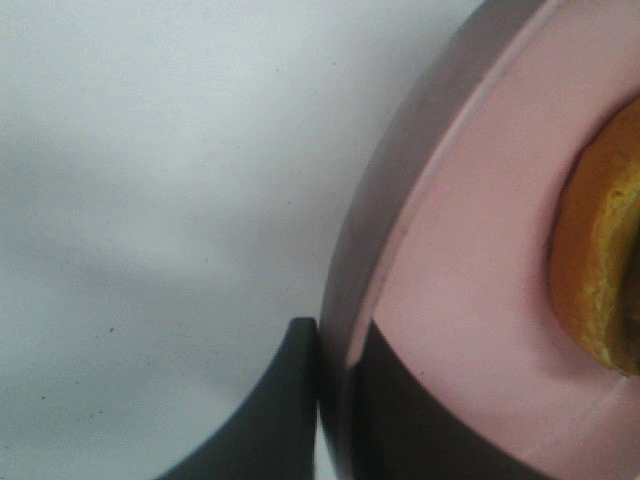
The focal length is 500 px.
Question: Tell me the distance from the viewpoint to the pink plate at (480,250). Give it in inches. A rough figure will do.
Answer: The pink plate at (480,250) is at a depth of 5 in.

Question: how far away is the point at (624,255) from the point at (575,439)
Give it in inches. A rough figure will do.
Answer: Taking depth into account, the point at (575,439) and the point at (624,255) are 3 in apart.

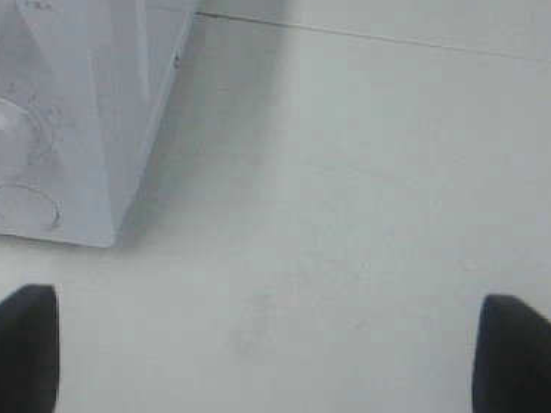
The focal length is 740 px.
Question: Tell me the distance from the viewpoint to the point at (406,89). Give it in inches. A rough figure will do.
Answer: The point at (406,89) is at a depth of 21 in.

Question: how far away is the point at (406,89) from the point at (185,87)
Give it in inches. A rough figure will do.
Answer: Taking depth into account, the point at (185,87) and the point at (406,89) are 6 in apart.

